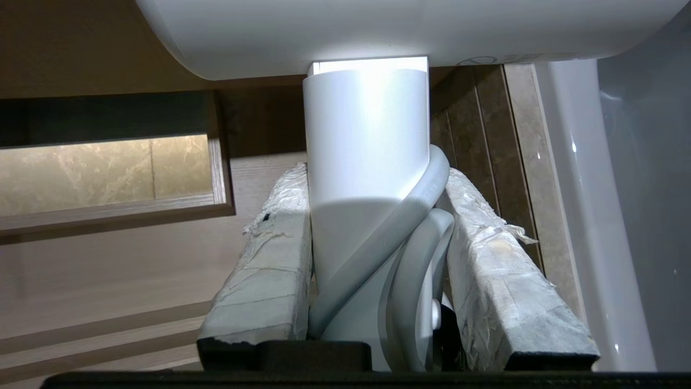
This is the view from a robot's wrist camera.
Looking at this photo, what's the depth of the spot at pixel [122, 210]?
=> 51.4 cm.
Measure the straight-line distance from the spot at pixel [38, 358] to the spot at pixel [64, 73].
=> 40.0 cm.
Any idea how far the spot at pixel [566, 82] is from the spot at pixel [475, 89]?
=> 11.7 cm.
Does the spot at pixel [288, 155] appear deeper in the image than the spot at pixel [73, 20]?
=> Yes.
